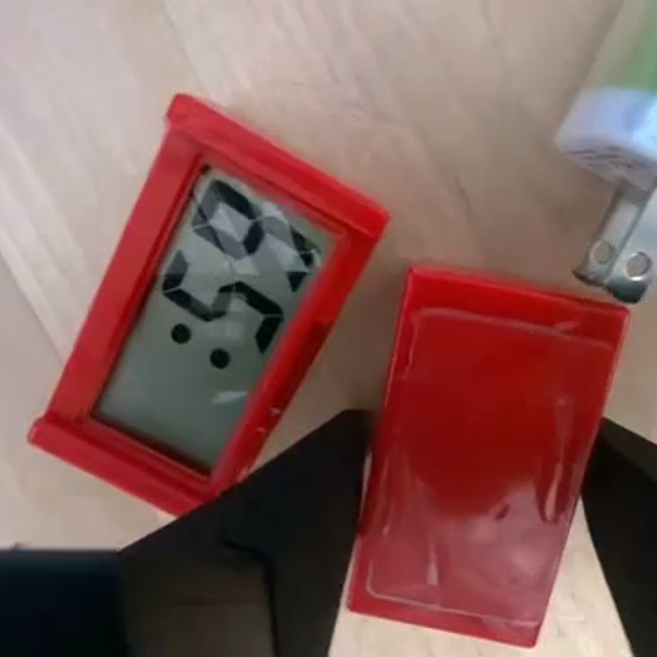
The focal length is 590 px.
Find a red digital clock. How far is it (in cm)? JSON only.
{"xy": [249, 239], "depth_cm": 8.9}
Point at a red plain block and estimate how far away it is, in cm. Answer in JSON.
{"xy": [508, 345], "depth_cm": 8.5}
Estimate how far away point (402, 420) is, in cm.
8.8
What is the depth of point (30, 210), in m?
0.101
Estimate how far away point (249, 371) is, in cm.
9.3
